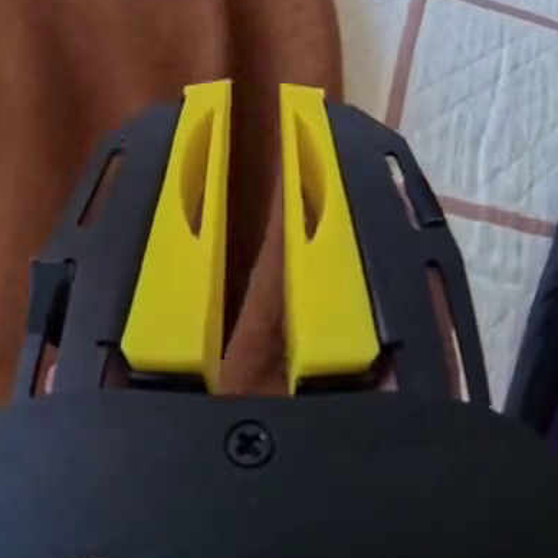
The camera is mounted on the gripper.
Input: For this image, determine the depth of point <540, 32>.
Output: 249 mm
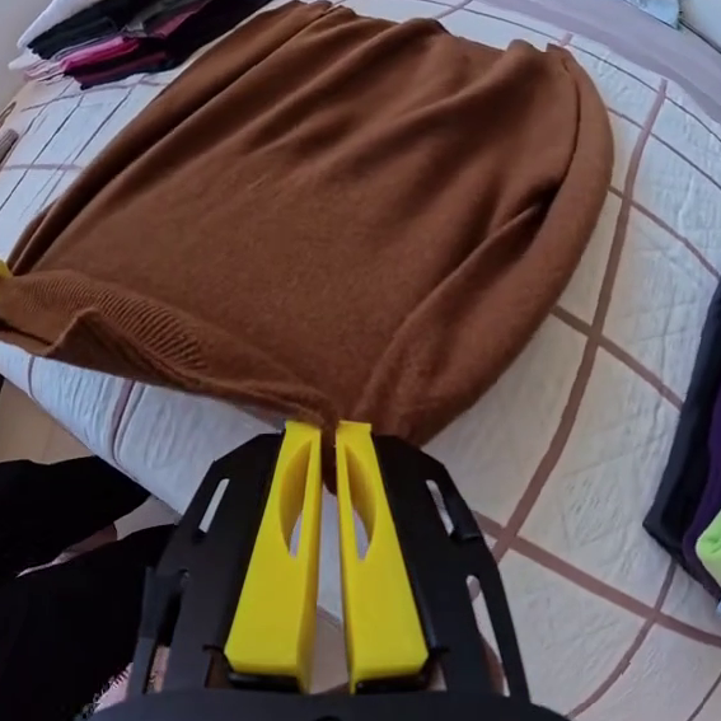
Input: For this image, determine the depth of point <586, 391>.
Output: 254 mm
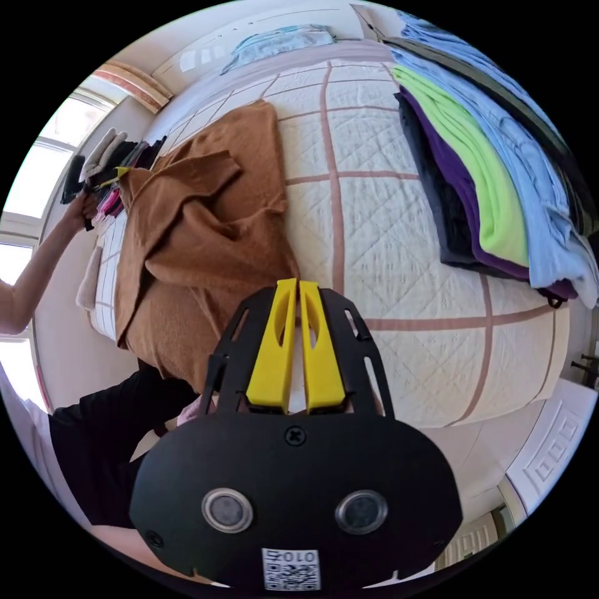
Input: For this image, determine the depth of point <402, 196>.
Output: 157 mm
